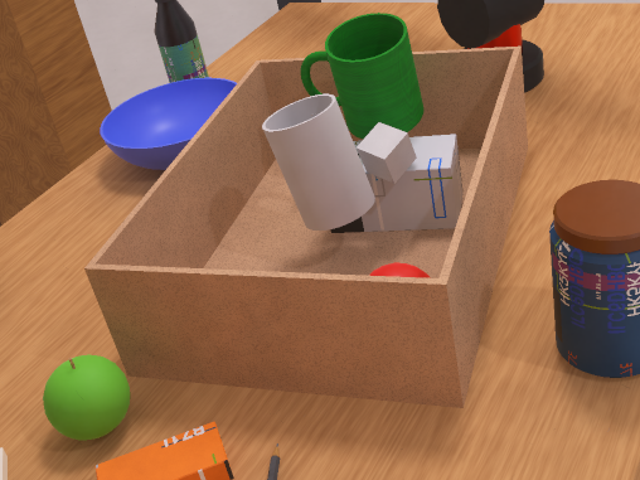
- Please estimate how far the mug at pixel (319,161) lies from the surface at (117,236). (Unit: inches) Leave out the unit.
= 7.3
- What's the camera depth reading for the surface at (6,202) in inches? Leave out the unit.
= 89.7
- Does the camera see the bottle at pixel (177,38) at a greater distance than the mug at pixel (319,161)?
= Yes.
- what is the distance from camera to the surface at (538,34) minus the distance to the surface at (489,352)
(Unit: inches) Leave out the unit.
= 19.8
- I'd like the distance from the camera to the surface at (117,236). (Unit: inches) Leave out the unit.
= 30.1
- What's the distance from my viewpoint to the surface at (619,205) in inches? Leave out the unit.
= 25.5
